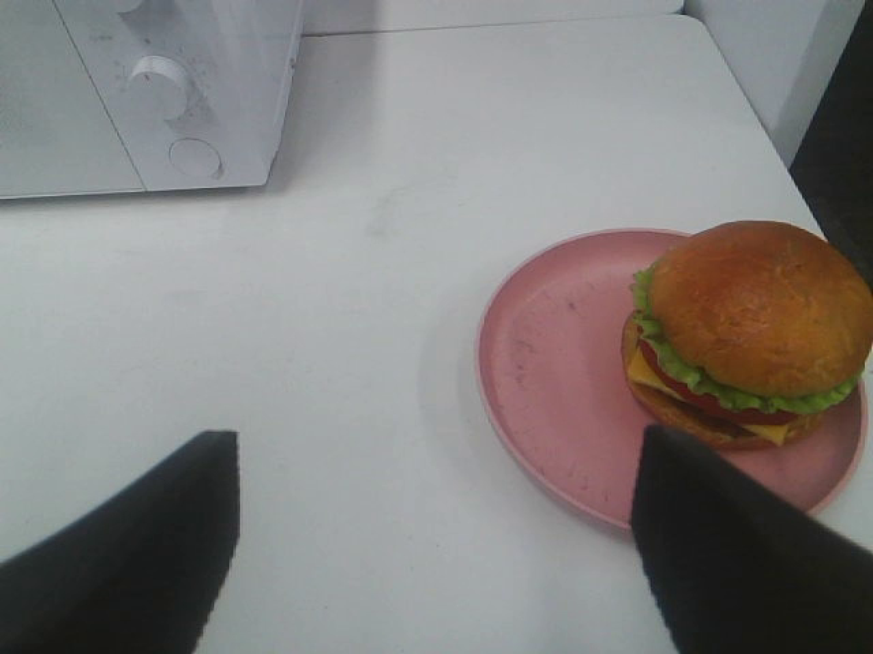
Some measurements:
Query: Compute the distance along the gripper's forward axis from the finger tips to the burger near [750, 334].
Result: 17.6 centimetres forward.
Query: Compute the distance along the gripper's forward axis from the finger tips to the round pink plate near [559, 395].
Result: 25.3 centimetres in the pointing direction.
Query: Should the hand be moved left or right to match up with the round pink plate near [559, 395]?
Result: Right, as far as I can tell.
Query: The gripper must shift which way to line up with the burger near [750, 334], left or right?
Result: Confirmed: right.
